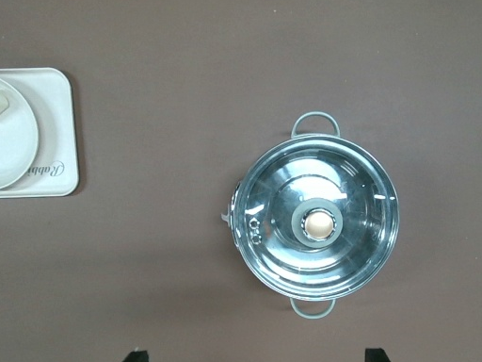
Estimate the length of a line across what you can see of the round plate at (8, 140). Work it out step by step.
Actual size ≈ 17.7 cm
Edge pixels: (8, 84), (8, 186)
Apparent size = 186 - 84 = 102 px
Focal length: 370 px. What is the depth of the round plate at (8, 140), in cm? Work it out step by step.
Depth = focal length * actual size / apparent size = 370 * 17.7 / 102 = 64.2 cm
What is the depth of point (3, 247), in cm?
66.5
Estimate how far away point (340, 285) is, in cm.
55.5
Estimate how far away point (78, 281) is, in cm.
67.2
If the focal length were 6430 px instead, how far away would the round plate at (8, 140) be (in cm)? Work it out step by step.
Depth = focal length * actual size / apparent size = 6430 * 17.7 / 102 = 1115.8 cm
